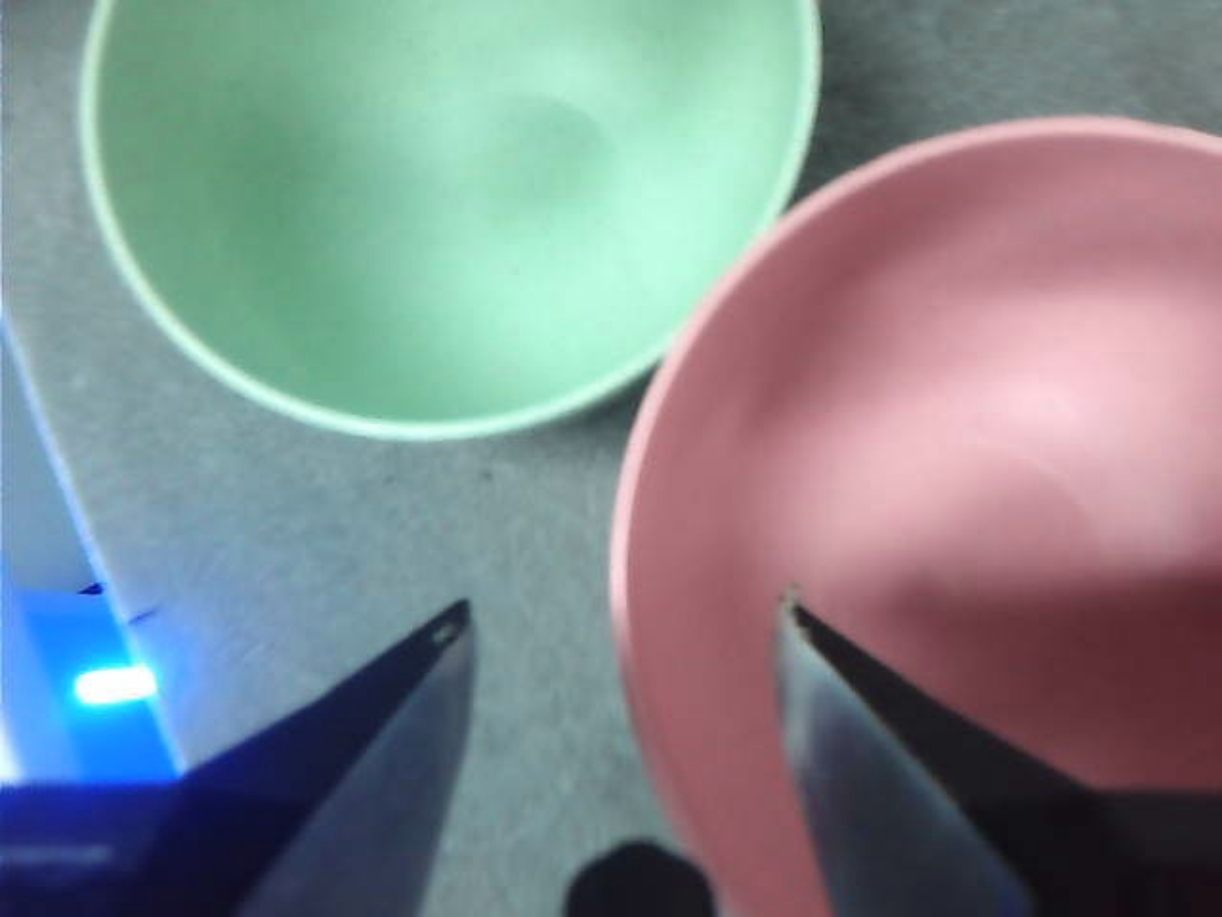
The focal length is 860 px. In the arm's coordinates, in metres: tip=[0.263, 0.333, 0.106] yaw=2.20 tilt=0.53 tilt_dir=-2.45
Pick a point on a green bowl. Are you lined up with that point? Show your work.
Green bowl: at (413, 218)
Going straight down, the gripper lands at: (626, 621)
Error right in the image ≈ -0.063 m
Error up in the image ≈ 0.107 m
Image right, in the arm's axes = (cos(yaw), sin(yaw)) = (cos(2.20), sin(2.20)) = (-0.589, 0.808)
Image up, in the arm's axes = (-sin(yaw), cos(yaw)) = (-0.808, -0.589)
Move = error right · image right + error up · image up = -0.063 · (-0.589, 0.808) + 0.107 · (-0.808, -0.589) = (-0.049, -0.114) m
New position = tip + move = (0.263, 0.333) + (-0.049, -0.114) = (0.214, 0.219) m
Length of the move = √((-0.049)² + (-0.114)²) = 0.124 m
Lined up (within 0.02 m)? 0.124 ≥ 0.02, so no
